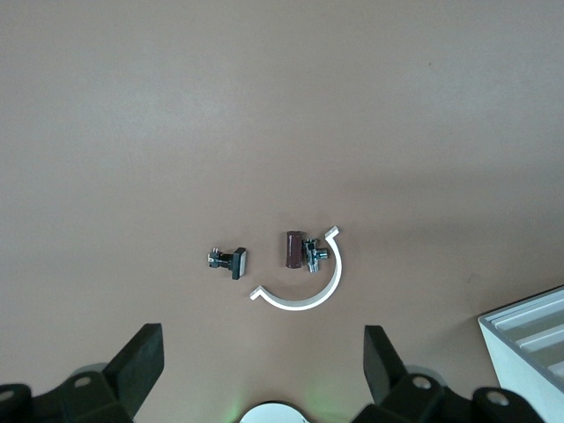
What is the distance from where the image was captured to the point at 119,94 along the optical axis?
21.86 inches

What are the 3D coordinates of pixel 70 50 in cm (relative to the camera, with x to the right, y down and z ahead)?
(-34.2, -26.3, 54.1)

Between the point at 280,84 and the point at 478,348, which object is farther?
the point at 478,348

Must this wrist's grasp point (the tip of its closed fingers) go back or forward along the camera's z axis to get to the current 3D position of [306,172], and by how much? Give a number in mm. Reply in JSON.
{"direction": "forward", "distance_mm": 418}

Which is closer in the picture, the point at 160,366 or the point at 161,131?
the point at 160,366

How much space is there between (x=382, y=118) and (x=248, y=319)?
0.43m

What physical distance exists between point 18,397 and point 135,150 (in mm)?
536

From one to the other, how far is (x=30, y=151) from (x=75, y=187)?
0.303 ft

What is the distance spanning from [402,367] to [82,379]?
10.4cm

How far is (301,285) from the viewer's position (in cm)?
62.7

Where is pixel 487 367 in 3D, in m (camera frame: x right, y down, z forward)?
(0.398, 0.300, 0.664)

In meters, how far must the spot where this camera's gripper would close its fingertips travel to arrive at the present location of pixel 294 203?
0.44

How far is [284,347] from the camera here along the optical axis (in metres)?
0.65

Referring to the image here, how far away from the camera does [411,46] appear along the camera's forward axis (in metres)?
0.54

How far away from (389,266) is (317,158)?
0.24 m

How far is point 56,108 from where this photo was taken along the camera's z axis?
1.839ft

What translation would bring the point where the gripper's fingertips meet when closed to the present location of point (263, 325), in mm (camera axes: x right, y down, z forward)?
(-31, 146, 480)

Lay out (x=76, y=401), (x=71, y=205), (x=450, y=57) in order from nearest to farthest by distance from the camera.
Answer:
(x=76, y=401) → (x=450, y=57) → (x=71, y=205)

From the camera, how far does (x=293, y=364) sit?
2.173 feet

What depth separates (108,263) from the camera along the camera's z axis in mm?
618

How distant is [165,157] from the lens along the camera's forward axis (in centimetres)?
57.7

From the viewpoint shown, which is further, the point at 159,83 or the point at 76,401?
the point at 159,83

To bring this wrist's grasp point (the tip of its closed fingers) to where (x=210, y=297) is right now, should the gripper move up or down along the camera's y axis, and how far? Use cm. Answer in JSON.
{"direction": "down", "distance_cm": 9.0}

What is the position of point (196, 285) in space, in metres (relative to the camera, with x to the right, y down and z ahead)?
(-0.163, 0.128, 0.627)

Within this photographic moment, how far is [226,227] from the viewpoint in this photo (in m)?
0.60

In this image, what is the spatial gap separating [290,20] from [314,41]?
0.05 m

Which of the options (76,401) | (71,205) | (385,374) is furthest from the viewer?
(71,205)
